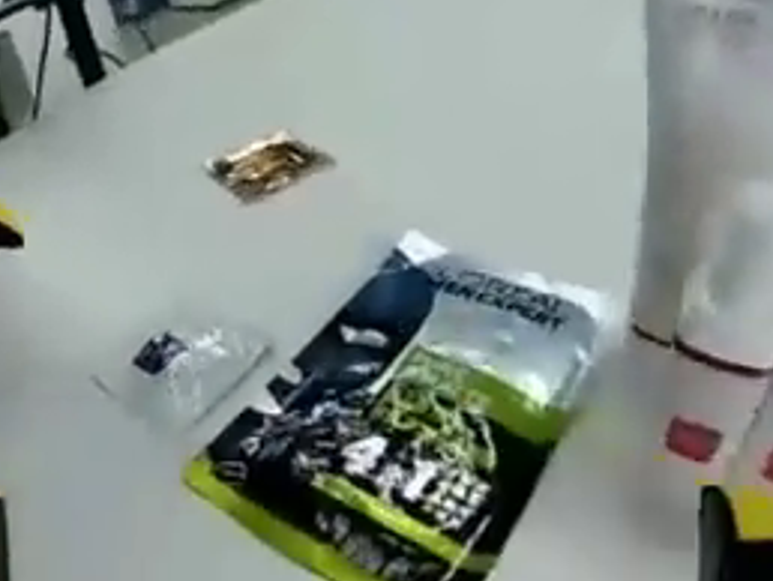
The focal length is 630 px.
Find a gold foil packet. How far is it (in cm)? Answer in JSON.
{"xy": [271, 163], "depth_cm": 41.5}
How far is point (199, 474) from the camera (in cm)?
22.2
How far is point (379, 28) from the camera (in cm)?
61.5
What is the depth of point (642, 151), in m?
0.35
